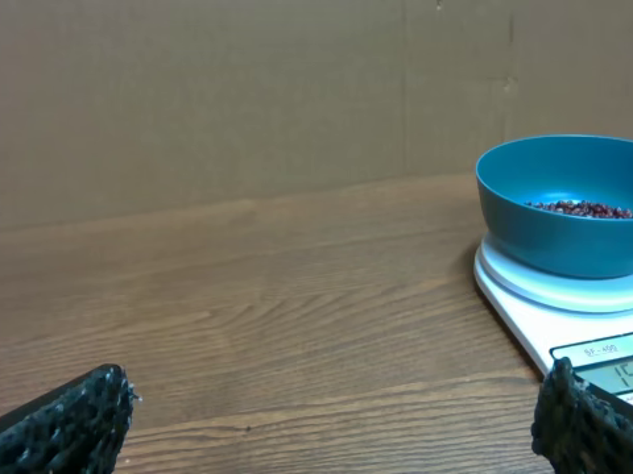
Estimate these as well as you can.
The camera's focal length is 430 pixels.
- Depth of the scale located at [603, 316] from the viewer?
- 297mm.
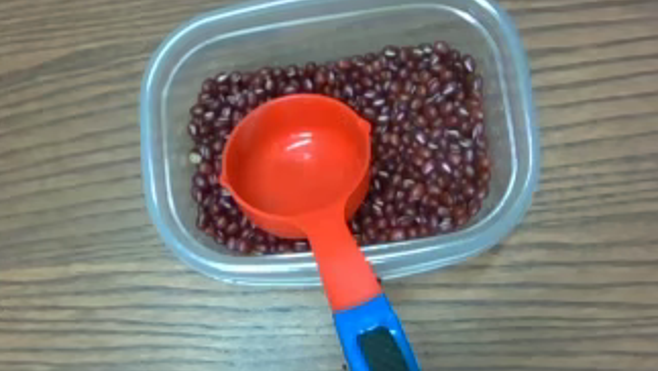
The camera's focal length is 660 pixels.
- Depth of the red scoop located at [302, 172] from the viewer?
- 304mm.
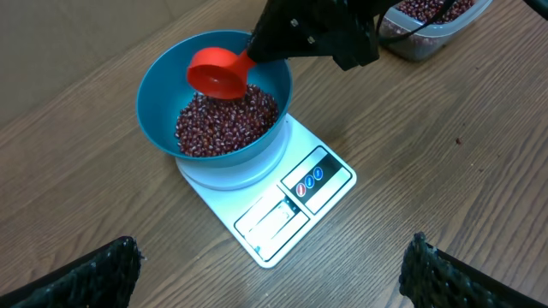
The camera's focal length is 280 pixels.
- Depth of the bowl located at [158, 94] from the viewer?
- 324mm.
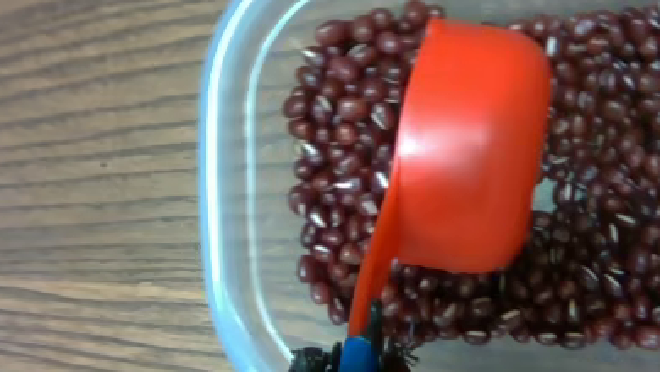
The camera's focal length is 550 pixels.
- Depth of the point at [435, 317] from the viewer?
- 152mm.
